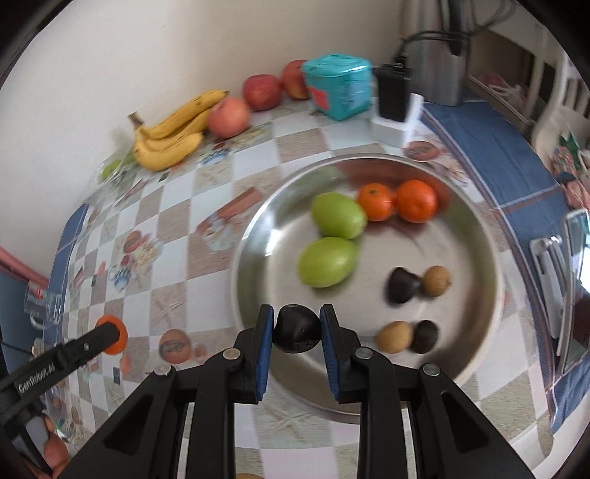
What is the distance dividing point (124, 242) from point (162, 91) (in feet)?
1.07

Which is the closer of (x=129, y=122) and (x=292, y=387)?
(x=292, y=387)

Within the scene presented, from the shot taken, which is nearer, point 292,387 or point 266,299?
point 292,387

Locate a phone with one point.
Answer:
(577, 291)

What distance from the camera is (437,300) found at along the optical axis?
0.531 feet

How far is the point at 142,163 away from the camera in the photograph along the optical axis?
1.127ft

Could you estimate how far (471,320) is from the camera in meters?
0.14

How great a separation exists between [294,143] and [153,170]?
279 mm

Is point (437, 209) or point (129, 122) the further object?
point (129, 122)

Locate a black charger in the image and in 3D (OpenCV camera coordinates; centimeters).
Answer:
(393, 98), at (11.1, -17.3, 19.1)

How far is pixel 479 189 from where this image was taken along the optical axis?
187 millimetres

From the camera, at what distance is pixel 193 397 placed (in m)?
0.07

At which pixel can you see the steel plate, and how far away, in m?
[254,265], 0.203 m

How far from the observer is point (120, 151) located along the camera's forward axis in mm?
406

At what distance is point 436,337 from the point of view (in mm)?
134

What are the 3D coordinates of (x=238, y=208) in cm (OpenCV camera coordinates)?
(-6.5, -5.3, 25.8)

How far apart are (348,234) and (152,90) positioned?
1.625 feet

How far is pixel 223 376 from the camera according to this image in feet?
0.22

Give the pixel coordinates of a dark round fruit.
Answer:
[297,329]

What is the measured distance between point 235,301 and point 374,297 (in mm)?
115

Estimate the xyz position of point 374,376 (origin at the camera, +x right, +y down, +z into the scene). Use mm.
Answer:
(28, 42, 66)
